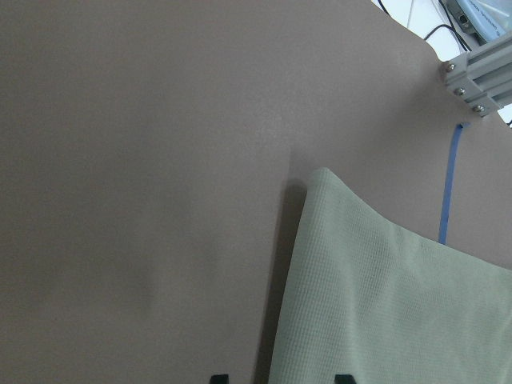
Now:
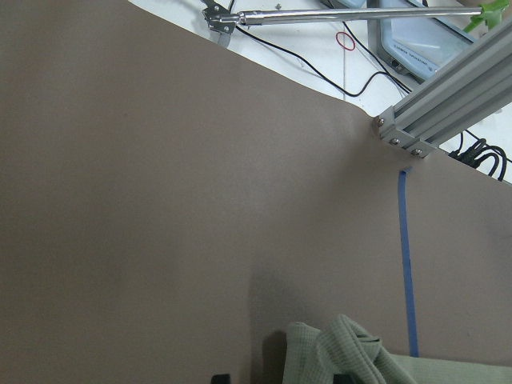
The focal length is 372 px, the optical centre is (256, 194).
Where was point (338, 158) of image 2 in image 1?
[400, 94]
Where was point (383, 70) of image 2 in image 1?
[449, 23]
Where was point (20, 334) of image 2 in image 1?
[62, 186]
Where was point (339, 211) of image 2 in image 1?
[391, 149]
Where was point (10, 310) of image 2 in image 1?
[54, 159]
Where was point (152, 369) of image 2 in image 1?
[187, 254]
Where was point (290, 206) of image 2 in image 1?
[344, 130]
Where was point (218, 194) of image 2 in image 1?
[276, 98]
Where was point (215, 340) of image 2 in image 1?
[252, 242]
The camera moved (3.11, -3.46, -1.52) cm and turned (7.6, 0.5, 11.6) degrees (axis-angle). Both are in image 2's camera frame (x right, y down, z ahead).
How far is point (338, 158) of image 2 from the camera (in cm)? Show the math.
Match in image 1: (400, 94)
Lens distortion: small
With the camera's turn undone = (400, 94) rotated by (-7.6, -0.5, -11.6) degrees = (375, 120)
Disparity in y = 120 − 158 = -38 px
Pixels from centre = 120 − 194 = -74 px
Depth = (focal length × move down − pixels from centre × move ahead) / disparity = (372 × (-3.46) − (-74) × (-1.52)) / (-38) = (-1287.12 − 112.48) / (-38) = -1399.6 / (-38) = 36.8 cm
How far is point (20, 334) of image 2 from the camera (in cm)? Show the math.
Match in image 1: (62, 186)
Lens distortion: small
With the camera's turn undone = (62, 186) rotated by (-7.6, -0.5, -11.6) degrees = (63, 276)
Disparity in y = 276 − 334 = -58 px
Pixels from centre = 276 − 194 = 82 px
Depth = (focal length × move down − pixels from centre × move ahead) / disparity = (372 × (-3.46) − 82 × (-1.52)) / (-58) = (-1287.12 − (-124.64)) / (-58) = -1162.48 / (-58) = 20.0 cm
